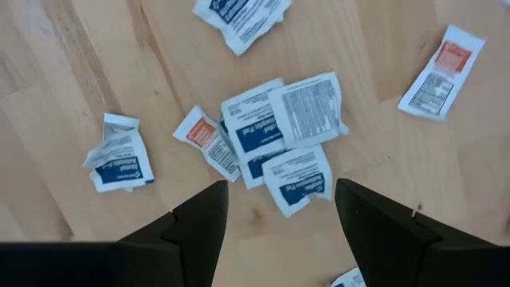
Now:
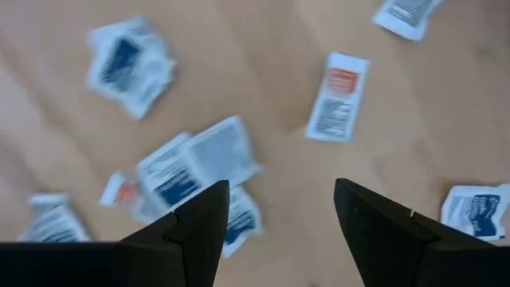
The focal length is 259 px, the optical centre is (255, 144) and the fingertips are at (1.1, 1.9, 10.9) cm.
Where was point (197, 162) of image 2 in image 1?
[284, 111]
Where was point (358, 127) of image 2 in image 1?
[454, 110]
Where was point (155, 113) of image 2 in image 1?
[256, 53]
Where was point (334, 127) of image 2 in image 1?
[429, 104]
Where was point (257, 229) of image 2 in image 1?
[325, 195]
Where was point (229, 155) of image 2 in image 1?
[318, 111]
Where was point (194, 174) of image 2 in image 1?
[278, 124]
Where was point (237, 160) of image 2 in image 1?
[324, 118]
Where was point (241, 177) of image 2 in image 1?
[323, 136]
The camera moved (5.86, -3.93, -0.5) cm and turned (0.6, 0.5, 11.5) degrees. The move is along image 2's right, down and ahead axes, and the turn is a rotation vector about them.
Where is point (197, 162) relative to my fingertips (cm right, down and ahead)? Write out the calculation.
Same point in image 1: (284, 111)
Lens distortion: small
Corrected for the turn = (284, 111) rotated by (-0.6, -0.5, -11.5) degrees = (275, 109)
Shift in x = 275 - 197 = 78 px
Pixels from centre = 275 - 255 = 20 px
Depth = (focal length * move right - pixels from centre * move ahead) / shift = (259 * 5.86 - 20 * (-0.5)) / 78 = (1517.74 - (-10)) / 78 = 1527.74 / 78 = 19.6 cm
Right of the camera = (x - centre x) * depth / focal length = (197 - 255) * 19.6 / 259 = -4.4 cm
Down from the camera = (y - centre y) * depth / focal length = (162 - 144) * 19.6 / 259 = 1.4 cm
From the fingertips = (right, down, depth) - fingertips = (-4.4, 1.4, 19.6) - (1.1, 1.9, 10.9) = (-5.5, -0.5, 8.7) cm
Is that point where the fingertips would close? no
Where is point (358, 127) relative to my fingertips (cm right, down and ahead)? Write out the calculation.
Same point in image 1: (454, 110)
Lens distortion: small
Corrected for the turn = (454, 110) rotated by (-0.6, -0.5, -11.5) degrees = (440, 75)
Shift in x = 440 - 358 = 82 px
Pixels from centre = 440 - 255 = 185 px
Depth = (focal length * move right - pixels from centre * move ahead) / shift = (259 * 5.86 - 185 * (-0.5)) / 82 = (1517.74 - (-92.5)) / 82 = 1610.24 / 82 = 19.6 cm
Right of the camera = (x - centre x) * depth / focal length = (358 - 255) * 19.6 / 259 = 7.8 cm
Down from the camera = (y - centre y) * depth / focal length = (127 - 144) * 19.6 / 259 = -1.3 cm
From the fingertips = (right, down, depth) - fingertips = (7.8, -1.3, 19.6) - (1.1, 1.9, 10.9) = (6.7, -3.2, 8.7) cm
Is that point where the fingertips would close? no
